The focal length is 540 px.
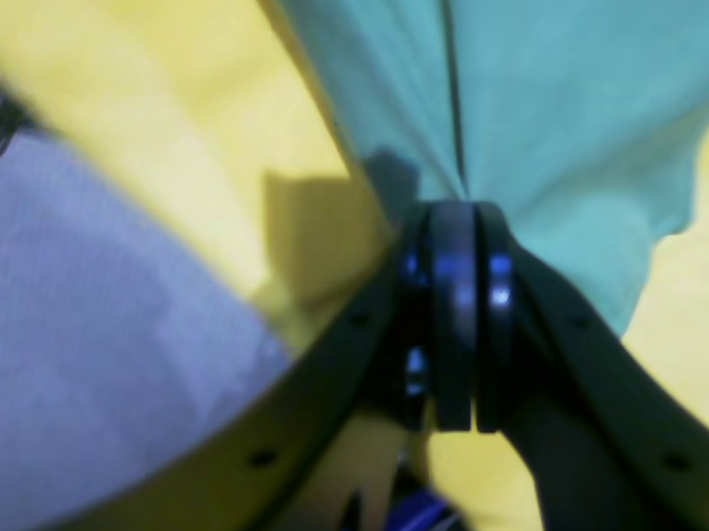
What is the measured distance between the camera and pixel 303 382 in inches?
2.91

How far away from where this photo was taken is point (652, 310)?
0.658 ft

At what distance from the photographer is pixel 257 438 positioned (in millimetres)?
65

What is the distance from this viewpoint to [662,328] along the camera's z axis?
20.4 cm

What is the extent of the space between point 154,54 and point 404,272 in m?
0.103

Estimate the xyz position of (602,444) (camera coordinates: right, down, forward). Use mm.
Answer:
(29, 21, 59)

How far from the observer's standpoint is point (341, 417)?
6.7 cm

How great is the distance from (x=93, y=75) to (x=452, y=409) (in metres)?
0.129

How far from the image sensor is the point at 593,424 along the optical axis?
62mm

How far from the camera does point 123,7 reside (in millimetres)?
151

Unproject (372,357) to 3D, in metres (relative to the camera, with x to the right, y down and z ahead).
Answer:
(0.003, 0.013, 0.078)

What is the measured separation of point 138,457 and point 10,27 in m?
0.159

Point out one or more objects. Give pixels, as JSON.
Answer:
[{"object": "shirt", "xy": [579, 53]}]

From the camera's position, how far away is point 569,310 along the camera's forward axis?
8.2cm

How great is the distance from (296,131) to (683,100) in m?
0.117
